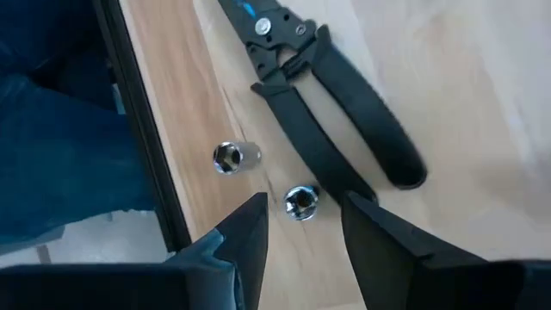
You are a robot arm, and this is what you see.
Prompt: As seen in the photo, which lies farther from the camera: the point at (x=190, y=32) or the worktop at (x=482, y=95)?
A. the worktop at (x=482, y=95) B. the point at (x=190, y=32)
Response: B

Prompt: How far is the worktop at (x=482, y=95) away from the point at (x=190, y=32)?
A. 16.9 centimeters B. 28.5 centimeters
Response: A

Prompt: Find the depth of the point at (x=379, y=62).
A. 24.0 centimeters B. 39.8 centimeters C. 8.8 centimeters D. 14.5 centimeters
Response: D

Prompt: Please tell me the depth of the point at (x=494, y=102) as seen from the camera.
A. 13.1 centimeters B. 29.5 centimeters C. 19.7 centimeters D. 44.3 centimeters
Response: A

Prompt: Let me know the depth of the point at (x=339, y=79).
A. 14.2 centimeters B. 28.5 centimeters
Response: A

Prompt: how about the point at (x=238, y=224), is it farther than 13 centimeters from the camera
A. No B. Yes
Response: A

